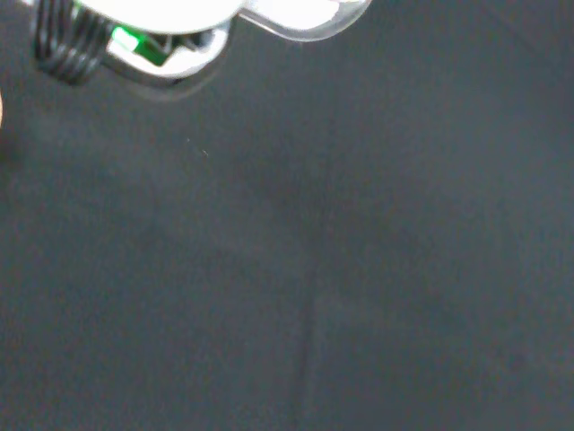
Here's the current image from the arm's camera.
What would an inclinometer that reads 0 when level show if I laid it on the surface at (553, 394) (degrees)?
0

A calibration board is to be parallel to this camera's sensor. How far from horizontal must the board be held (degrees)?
40

